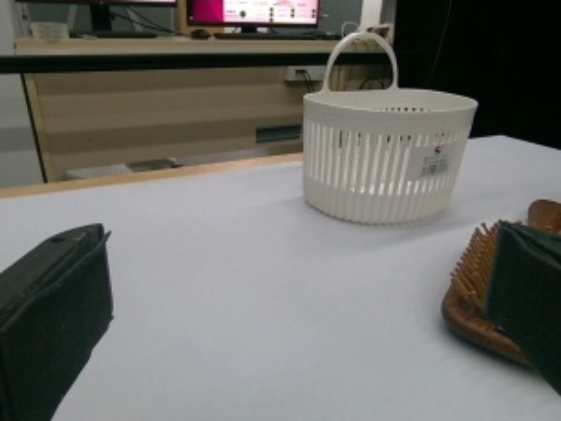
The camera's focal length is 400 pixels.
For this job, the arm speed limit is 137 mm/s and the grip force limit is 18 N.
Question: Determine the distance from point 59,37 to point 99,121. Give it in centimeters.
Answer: 28.1 centimetres

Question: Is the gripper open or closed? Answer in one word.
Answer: Open

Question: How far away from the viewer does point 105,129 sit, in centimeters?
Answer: 134.7 centimetres

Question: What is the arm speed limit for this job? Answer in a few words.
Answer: 137 mm/s

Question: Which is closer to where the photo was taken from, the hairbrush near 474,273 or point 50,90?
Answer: the hairbrush near 474,273

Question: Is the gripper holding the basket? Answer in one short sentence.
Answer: No, the gripper is not holding the basket.

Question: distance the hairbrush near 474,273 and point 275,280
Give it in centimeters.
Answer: 12.3 centimetres

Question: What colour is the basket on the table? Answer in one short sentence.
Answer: The basket is white.

